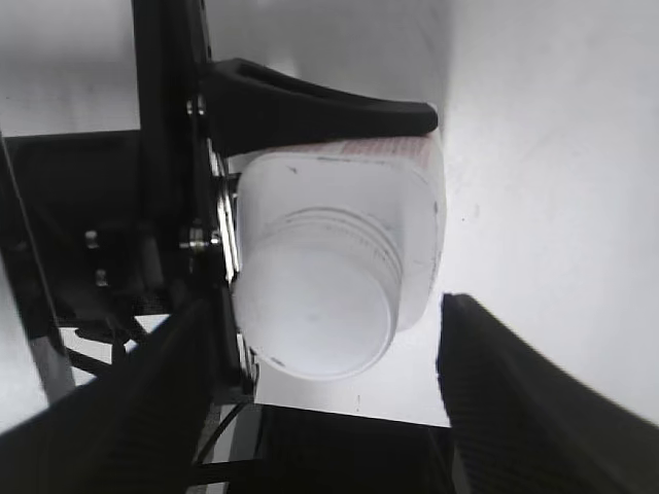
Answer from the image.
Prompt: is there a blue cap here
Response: Nope

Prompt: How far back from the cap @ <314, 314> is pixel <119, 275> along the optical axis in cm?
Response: Approx. 2.9 centimeters

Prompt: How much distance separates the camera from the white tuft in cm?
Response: Not in this picture

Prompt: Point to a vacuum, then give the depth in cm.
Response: Not in the image

